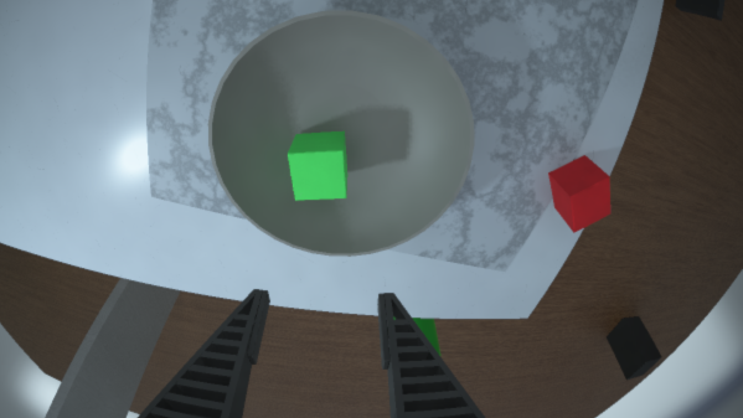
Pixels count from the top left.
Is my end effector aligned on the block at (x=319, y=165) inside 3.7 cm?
Yes

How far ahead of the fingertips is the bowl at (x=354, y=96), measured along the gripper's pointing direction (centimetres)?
14.8 cm

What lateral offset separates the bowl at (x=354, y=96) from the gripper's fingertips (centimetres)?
1.4 cm right

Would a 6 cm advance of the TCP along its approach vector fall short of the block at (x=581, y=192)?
Yes

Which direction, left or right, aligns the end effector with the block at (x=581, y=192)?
Right

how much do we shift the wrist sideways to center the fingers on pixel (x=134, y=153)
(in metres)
0.195 m left

